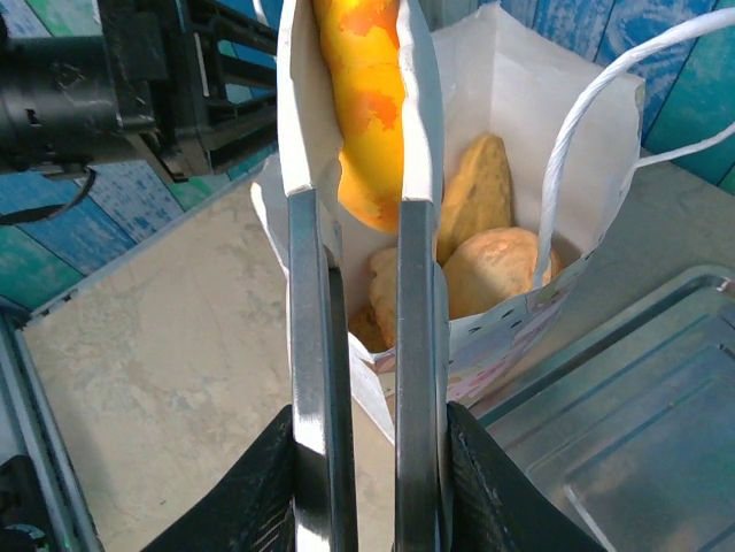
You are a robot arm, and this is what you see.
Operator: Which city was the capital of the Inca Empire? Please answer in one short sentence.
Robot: The capital of the Inca Empire was Cusco.
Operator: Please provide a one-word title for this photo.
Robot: Grasping
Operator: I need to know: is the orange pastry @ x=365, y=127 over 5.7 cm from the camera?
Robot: yes
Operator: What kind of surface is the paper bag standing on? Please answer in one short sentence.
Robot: The bag is standing on a beige, stone-patterned surface.
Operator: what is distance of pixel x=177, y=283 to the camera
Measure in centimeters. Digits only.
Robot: 53.6
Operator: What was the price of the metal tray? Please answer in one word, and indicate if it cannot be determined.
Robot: Unknown
